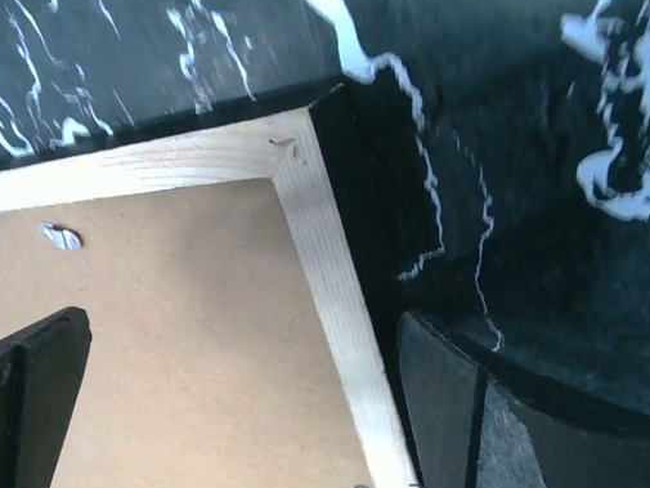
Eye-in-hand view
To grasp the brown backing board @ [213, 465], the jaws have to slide left.
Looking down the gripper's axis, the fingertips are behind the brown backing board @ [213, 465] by 0.005 m.
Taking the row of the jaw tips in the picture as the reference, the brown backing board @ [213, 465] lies below it.
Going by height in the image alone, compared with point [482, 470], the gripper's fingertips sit higher.
